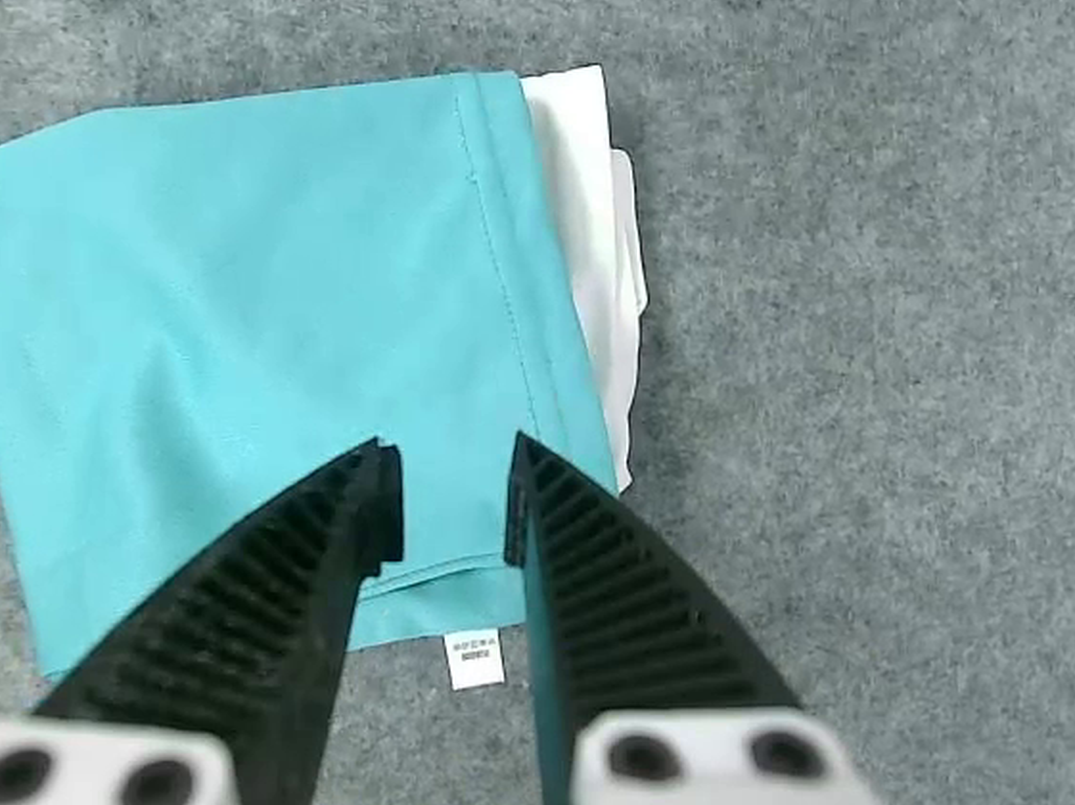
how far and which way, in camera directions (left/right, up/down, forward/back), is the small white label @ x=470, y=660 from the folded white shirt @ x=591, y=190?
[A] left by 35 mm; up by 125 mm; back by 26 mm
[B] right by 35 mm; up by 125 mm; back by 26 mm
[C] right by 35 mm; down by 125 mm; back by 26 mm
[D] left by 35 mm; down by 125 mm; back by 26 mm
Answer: D
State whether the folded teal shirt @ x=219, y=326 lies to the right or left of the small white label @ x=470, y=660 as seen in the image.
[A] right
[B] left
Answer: B
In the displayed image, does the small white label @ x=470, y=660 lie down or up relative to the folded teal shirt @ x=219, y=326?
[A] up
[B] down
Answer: B
